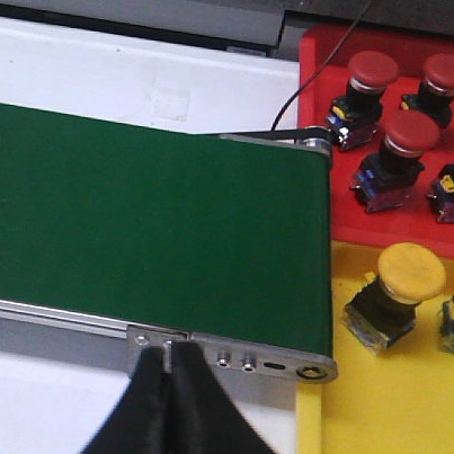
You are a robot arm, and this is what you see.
In its own frame, the gripper should go toward the yellow tray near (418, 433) by 15.0 centimetres to the right and 15.6 centimetres down.
The side of the gripper that the green conveyor belt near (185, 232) is on is the right.
For alignment with the yellow button near (412, 275), the direction of travel is right.
Counting only the direction the gripper points, the yellow button near (412, 275) is ahead of the jaw tips by 18.5 centimetres.
